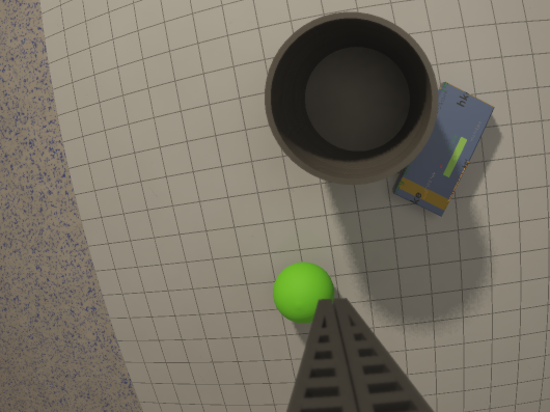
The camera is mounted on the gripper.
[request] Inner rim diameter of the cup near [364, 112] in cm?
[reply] 7.8 cm
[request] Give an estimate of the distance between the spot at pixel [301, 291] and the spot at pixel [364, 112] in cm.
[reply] 12.3 cm
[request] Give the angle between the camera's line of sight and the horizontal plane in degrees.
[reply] 72 degrees
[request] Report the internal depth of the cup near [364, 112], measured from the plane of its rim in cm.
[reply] 8.2 cm
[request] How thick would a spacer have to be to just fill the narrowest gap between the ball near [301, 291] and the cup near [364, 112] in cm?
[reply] 7.5 cm
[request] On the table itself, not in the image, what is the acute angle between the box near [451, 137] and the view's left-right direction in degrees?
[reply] 67 degrees
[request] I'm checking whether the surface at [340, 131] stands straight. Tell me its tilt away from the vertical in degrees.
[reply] 90 degrees
